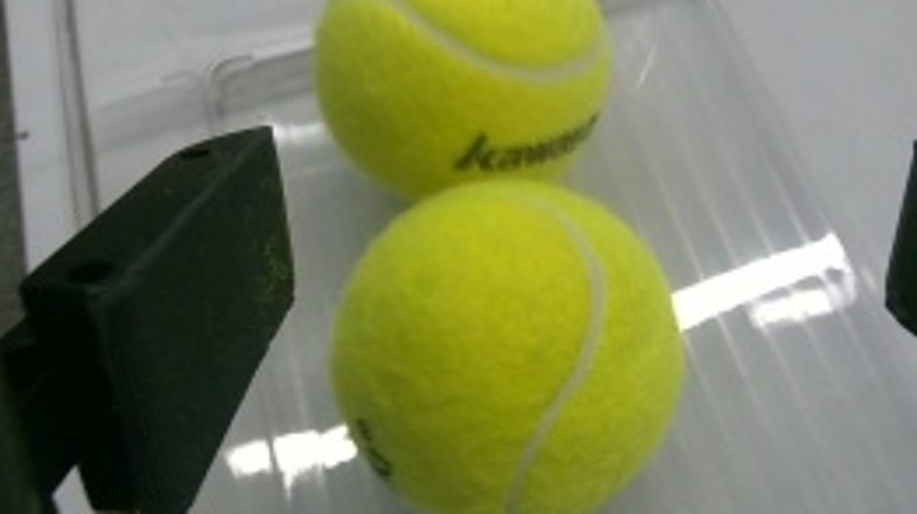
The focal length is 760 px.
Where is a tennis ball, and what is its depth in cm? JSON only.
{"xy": [502, 337], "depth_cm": 12.0}
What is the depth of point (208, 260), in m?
0.081
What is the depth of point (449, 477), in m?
0.125
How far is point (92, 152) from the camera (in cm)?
20.1
